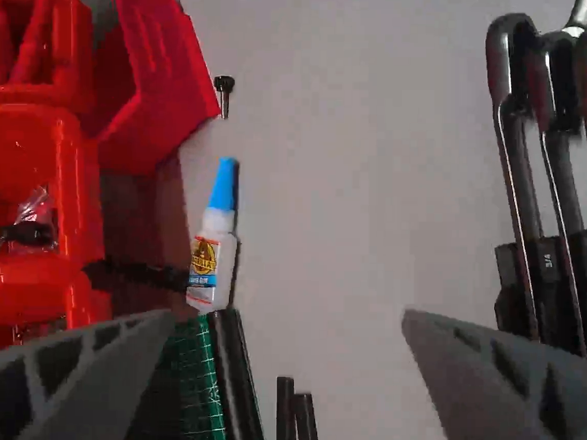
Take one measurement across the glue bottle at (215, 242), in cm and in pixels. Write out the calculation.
Actual span ≈ 10.9 cm
Edge pixels: (207, 311), (226, 157)
Span in pixels = √((226 - 207)² + (311 - 157)²) = 155 px
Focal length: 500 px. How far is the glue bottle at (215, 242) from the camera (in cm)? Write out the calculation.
Distance from the camera = focal length × actual span / span in pixels = 500 × 10.9 / 155 = 35.2 cm
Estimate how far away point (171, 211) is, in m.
0.414
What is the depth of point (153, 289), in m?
0.419
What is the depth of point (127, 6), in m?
0.360
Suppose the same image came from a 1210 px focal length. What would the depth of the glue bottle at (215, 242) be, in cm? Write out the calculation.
Distance from the camera = focal length × actual span / span in pixels = 1210 × 10.9 / 155 = 85.1 cm
